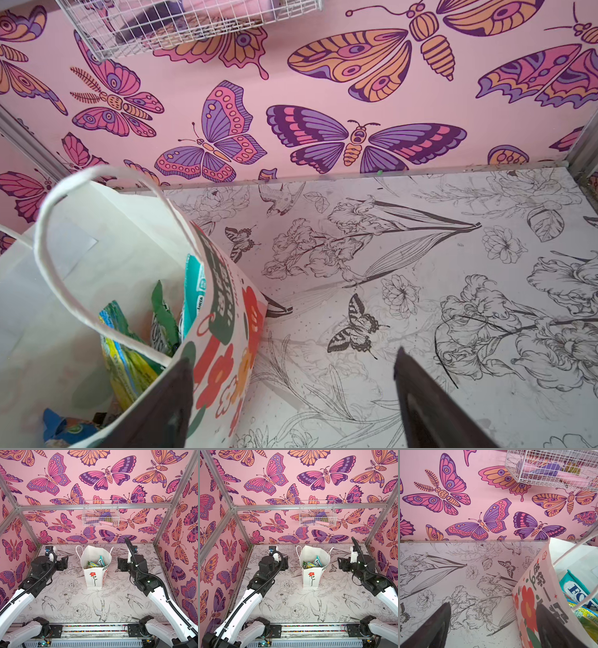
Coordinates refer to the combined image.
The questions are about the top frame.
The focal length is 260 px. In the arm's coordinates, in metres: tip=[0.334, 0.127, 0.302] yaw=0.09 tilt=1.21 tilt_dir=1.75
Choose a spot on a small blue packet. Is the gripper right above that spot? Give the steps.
Small blue packet: at (67, 429)
Spot straight below the gripper: (347, 442)
Gap right in the picture ≈ -0.226 m
Gap up in the picture ≈ 0.002 m
Picture right, in the arm's axes = (cos(yaw), sin(yaw)) = (cos(0.09), sin(0.09)) = (0.996, 0.090)
Picture up, in the arm's axes = (-sin(yaw), cos(yaw)) = (-0.090, 0.996)
Move = gap right × picture right + gap up × picture up = -0.226 × (0.996, 0.090) + 0.002 × (-0.090, 0.996) = (-0.225, -0.018) m
Target = tip + move = (0.334, 0.127) + (-0.225, -0.018) = (0.109, 0.109) m
Distance to move = √((-0.225)² + (-0.018)²) = 0.226 m
Lined up (within 0.02 m)? 0.226 ≥ 0.02, so no
